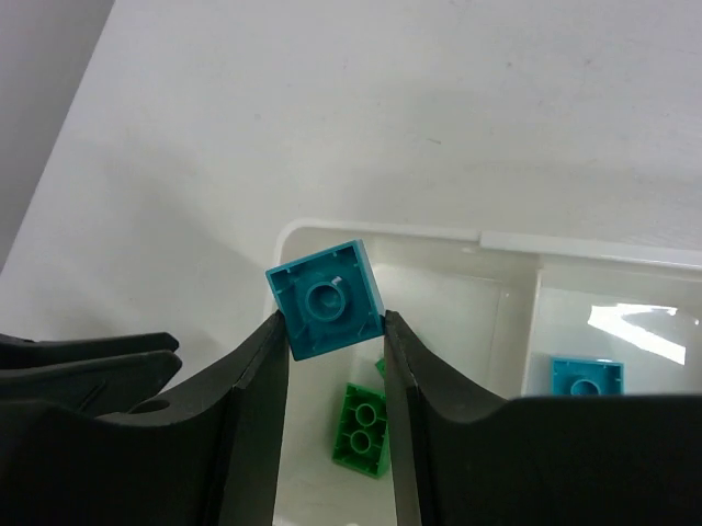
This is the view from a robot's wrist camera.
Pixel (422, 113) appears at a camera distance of 0.290 m.
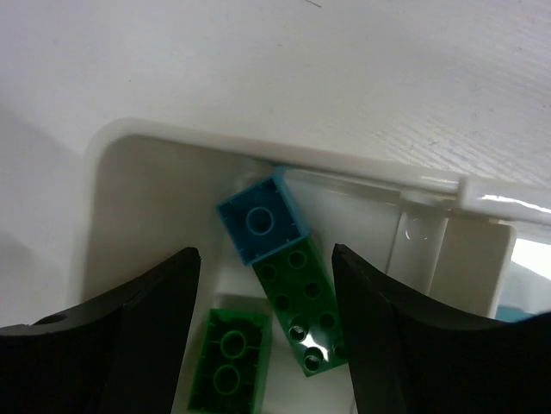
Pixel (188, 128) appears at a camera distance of 0.186 m.
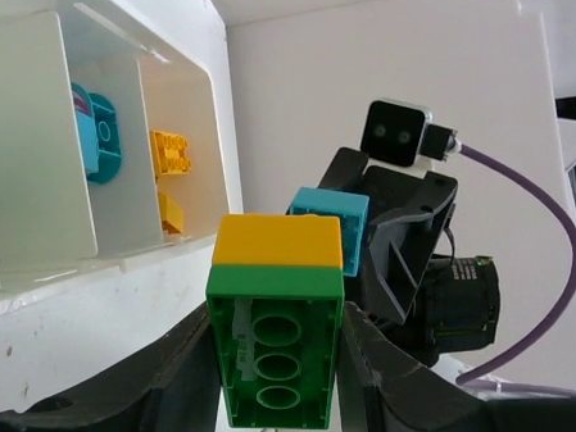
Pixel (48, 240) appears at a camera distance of 0.264 m.
